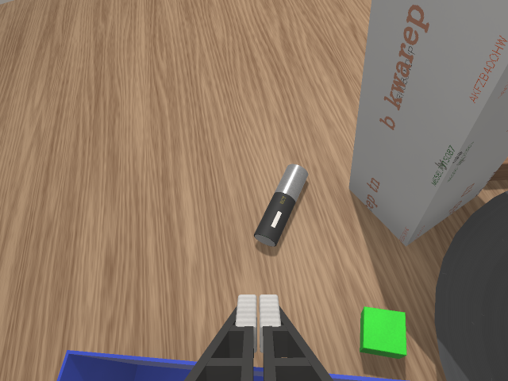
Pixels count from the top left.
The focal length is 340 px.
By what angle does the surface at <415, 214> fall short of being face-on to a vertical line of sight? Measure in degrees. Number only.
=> 90
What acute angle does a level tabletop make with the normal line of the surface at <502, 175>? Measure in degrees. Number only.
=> 0
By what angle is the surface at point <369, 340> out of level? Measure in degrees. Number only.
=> 0
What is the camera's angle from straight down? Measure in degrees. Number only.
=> 33
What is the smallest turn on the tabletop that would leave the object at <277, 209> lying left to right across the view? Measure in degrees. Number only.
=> 65
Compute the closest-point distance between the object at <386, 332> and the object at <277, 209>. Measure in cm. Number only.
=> 7.1
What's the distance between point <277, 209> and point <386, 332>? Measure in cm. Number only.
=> 10.5
